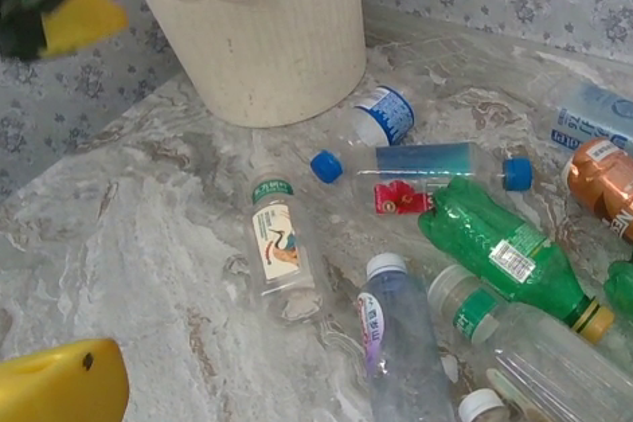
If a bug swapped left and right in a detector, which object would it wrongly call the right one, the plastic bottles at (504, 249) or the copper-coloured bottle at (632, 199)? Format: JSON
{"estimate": "the plastic bottles"}
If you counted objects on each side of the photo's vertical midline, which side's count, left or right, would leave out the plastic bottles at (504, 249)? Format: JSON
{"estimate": "left"}
